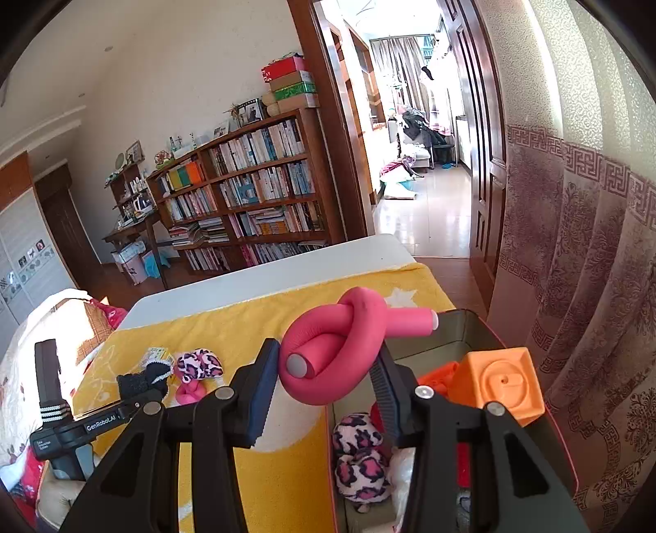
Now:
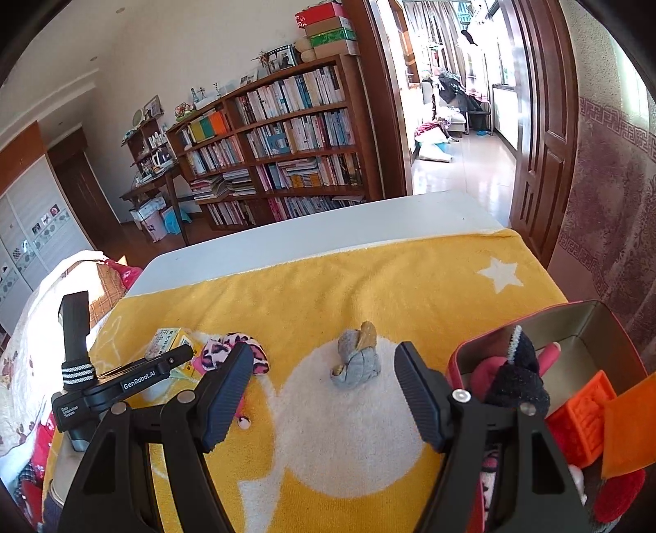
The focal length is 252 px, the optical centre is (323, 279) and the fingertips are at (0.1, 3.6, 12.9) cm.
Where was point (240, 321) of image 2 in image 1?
[205, 345]
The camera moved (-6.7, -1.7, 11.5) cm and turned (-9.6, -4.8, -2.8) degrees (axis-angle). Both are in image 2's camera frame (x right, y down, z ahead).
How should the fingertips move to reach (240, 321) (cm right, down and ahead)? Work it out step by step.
Same point in image 1: (205, 345)
Lens distortion: too large to triangulate
Depth ~ 30.6 cm
Right of the camera ~ -10.5 cm
Down from the camera ~ 5.3 cm
From the fingertips = (right, down, depth) - fingertips = (-10.5, 5.3, 30.6) - (0.1, 3.6, 12.9) = (-10.6, 1.7, 17.7) cm
Would the fingertips close on that exact spot? no
